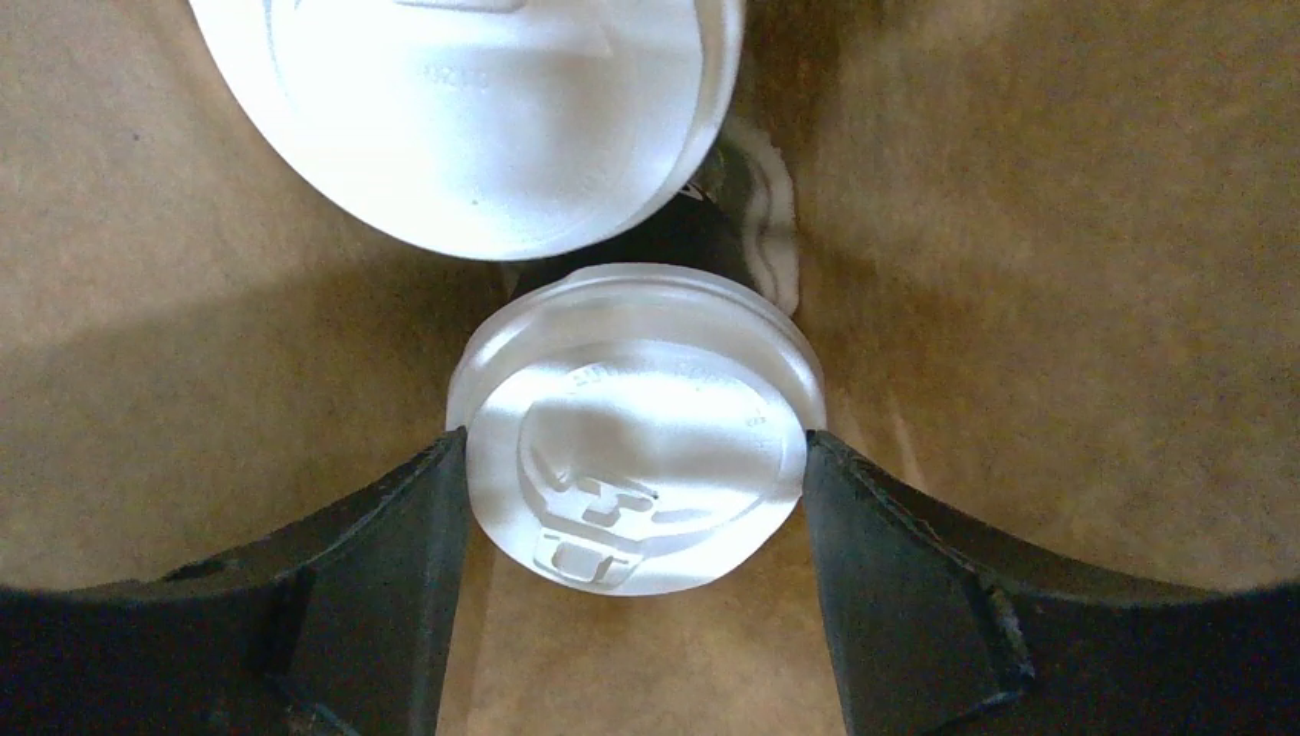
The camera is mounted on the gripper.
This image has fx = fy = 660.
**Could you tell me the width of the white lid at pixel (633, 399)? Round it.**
0.07 m

